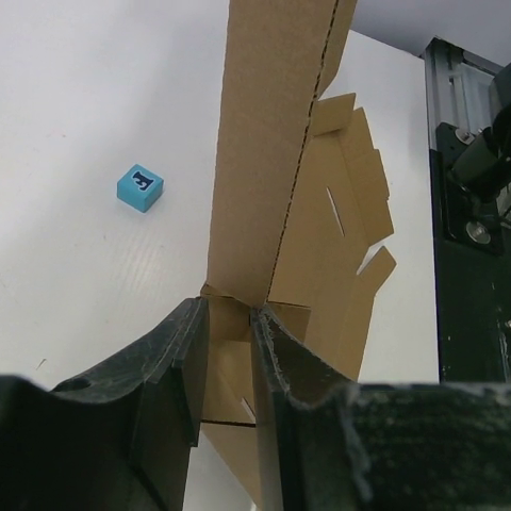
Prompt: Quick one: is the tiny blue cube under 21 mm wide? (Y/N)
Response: N

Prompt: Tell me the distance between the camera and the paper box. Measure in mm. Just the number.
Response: 286

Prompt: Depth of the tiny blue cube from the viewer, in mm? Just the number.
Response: 350

